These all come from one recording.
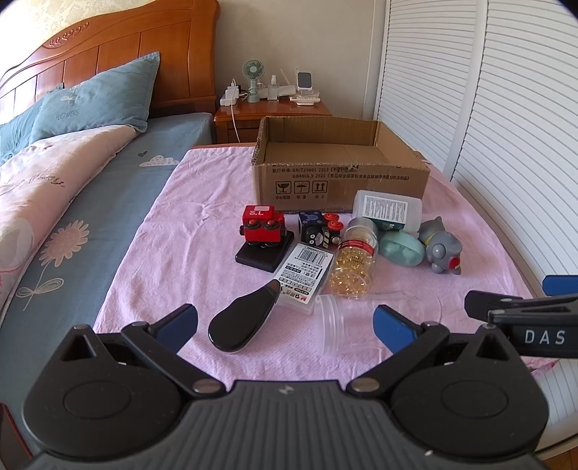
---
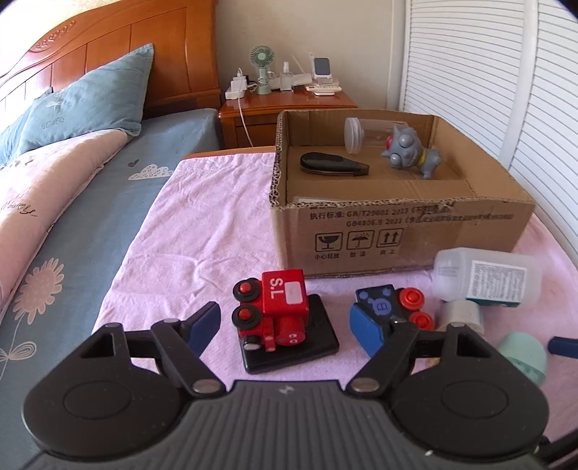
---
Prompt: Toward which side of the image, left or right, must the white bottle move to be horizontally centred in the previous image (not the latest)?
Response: left

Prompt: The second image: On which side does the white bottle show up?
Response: right

